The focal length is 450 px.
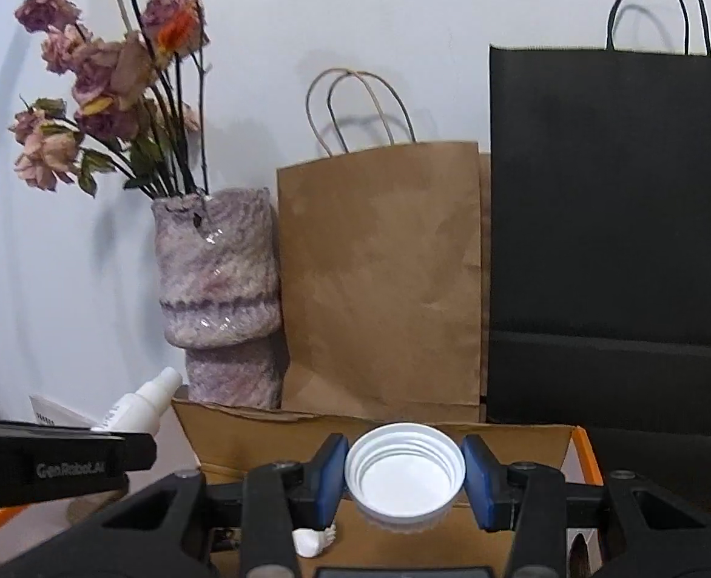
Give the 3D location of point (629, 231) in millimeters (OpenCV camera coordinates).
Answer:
(171, -41, 247)

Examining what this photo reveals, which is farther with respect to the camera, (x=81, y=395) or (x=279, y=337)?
(x=81, y=395)

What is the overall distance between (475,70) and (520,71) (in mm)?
124

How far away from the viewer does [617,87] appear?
0.236m

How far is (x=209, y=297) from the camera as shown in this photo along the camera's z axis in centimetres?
40.7

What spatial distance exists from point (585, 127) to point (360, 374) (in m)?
0.274

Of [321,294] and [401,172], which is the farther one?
[321,294]

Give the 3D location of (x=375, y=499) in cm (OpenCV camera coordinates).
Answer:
(0.5, 6.0, 11.9)

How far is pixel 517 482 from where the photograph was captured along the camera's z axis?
9.4 cm

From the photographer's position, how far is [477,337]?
0.349m

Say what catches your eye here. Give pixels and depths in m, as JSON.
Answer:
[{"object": "white plastic lid", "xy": [404, 476], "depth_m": 0.125}, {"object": "black paper bag", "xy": [655, 263], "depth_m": 0.240}, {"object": "bottle", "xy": [141, 400], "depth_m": 0.222}]

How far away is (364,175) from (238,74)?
0.248 m

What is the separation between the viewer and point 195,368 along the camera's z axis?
0.443 meters

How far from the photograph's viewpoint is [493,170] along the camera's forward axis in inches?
11.16

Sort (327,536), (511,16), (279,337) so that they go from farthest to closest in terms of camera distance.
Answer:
(279,337) > (511,16) > (327,536)

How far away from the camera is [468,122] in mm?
388

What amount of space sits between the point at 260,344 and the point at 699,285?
1.298 feet

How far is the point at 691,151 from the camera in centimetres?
21.8
